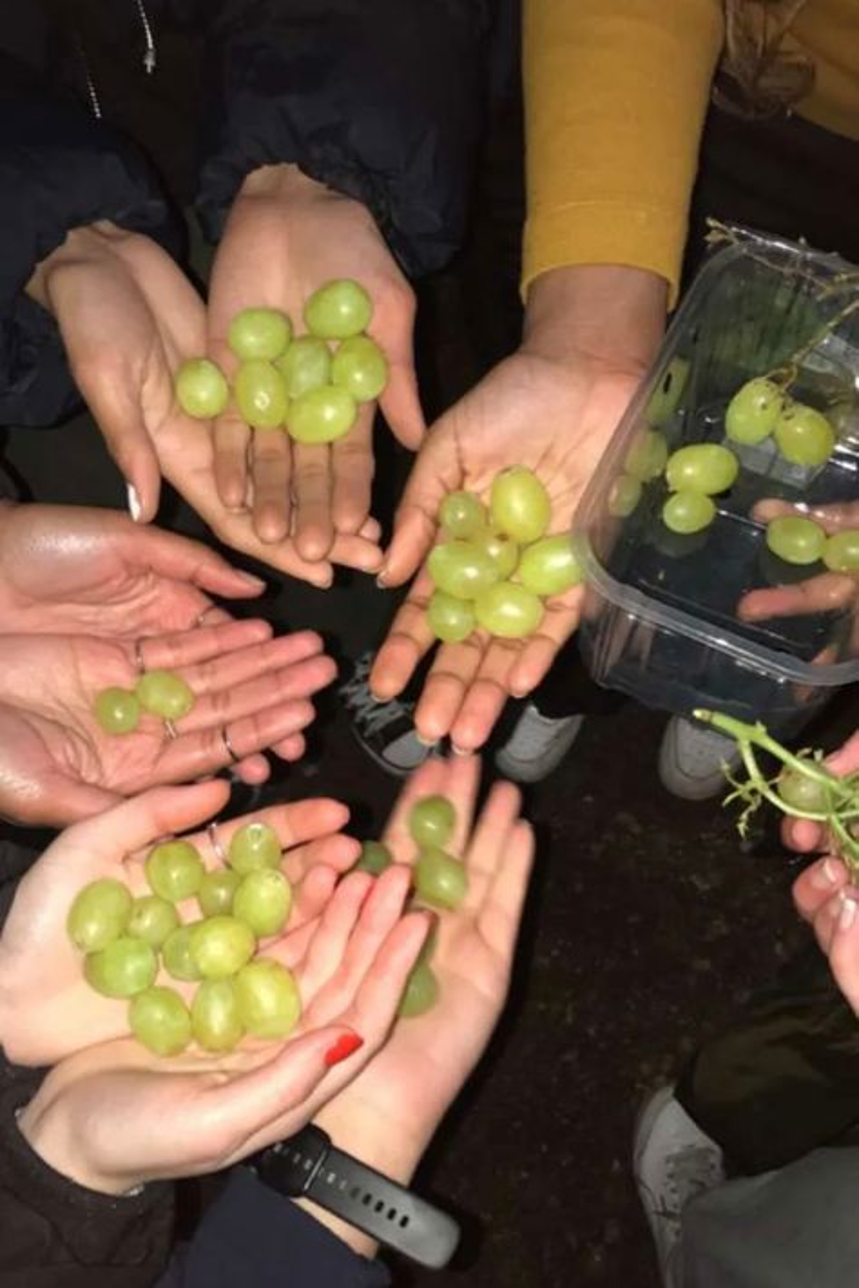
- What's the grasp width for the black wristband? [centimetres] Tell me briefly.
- I'd estimate 2.4 centimeters.
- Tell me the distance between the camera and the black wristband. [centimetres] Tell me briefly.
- Depth: 84.2 centimeters.
